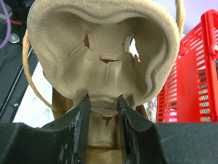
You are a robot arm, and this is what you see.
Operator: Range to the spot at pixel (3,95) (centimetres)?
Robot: It's 34.5 centimetres away.
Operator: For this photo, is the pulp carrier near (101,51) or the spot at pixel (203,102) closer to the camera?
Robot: The pulp carrier near (101,51) is nearer.
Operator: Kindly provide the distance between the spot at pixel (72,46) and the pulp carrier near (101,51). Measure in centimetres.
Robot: It's about 3.4 centimetres.
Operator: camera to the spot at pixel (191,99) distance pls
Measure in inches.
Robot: Maybe 13.6 inches.
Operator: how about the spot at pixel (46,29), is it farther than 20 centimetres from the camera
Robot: No.
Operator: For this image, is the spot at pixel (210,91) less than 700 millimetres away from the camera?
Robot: Yes.
